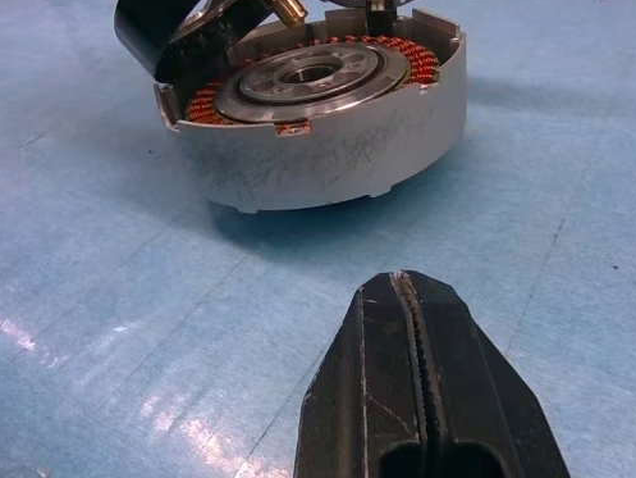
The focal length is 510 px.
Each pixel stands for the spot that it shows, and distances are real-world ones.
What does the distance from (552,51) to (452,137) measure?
0.355ft

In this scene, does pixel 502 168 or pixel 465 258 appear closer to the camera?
pixel 465 258

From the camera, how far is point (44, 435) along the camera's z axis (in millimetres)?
119

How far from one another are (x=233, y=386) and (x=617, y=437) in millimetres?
82

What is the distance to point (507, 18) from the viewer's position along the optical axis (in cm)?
25.3

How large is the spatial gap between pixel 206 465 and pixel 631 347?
0.096m

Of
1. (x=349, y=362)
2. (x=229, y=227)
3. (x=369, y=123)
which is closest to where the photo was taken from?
(x=349, y=362)

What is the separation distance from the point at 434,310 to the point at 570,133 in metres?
0.123

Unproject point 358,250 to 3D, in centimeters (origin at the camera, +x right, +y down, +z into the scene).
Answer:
(1.2, 0.3, 14.4)

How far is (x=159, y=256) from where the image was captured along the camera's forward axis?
15.7cm

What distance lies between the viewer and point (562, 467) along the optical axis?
0.058 metres

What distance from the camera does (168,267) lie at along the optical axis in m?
0.152

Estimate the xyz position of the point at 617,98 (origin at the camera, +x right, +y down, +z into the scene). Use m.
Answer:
(0.112, -0.053, 0.183)

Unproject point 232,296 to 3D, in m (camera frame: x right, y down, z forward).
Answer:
(-0.023, 0.016, 0.140)

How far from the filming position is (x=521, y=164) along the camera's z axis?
0.162m

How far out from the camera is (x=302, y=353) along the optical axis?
0.123m

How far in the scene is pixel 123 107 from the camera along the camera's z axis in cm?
23.8

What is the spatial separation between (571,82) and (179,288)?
6.57 inches

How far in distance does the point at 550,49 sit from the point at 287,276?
0.165 m

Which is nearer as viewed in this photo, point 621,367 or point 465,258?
point 621,367

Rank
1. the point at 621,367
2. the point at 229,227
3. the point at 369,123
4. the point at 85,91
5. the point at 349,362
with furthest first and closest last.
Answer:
the point at 85,91 > the point at 229,227 > the point at 369,123 > the point at 621,367 > the point at 349,362

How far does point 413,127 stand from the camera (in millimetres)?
135

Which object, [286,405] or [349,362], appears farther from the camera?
[286,405]
